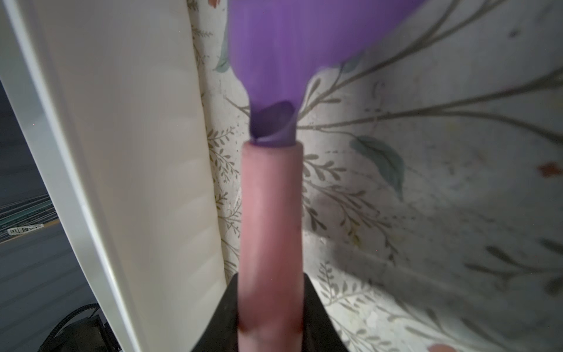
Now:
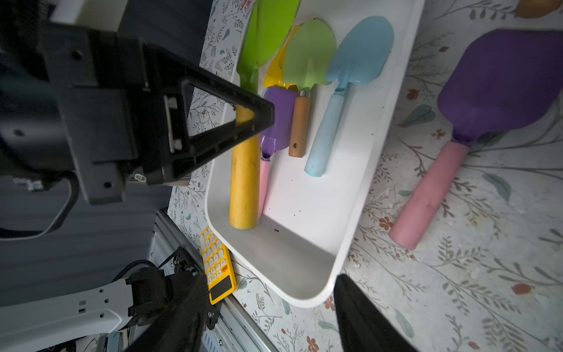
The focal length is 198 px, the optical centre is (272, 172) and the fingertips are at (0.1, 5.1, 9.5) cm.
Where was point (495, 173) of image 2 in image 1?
[369, 134]
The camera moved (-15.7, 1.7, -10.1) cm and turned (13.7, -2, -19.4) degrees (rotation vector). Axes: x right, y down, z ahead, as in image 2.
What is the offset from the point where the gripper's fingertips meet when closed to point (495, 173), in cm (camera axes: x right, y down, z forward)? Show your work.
Match in image 1: (369, 134)
Lens distortion: small
With the camera's turn undone = (369, 134) rotated by (-13.7, 2, 19.4) degrees = (377, 217)
Shift in x = 377 − 495 = -118 px
Pixels from centre = 377 − 272 = 105 px
Depth = (focal length × move right − pixels from centre × move ahead) ÷ shift = (198 × (-15.7) − 105 × (-10.1)) ÷ (-118) = (-3108.6 − (-1060.5)) ÷ (-118) = -2048.1 ÷ (-118) = 17.4 cm
Right of the camera = (x − centre x) × depth ÷ focal length = (495 − 272) × 17.4 ÷ 198 = 19.6 cm
Down from the camera = (y − centre y) × depth ÷ focal length = (173 − 172) × 17.4 ÷ 198 = 0.1 cm
Offset = (right, down, depth) − fingertips = (19.6, 0.1, 17.4) − (0.1, 5.1, 9.5) = (19.5, -5.0, 7.9) cm
Is that point where the fingertips would close? no
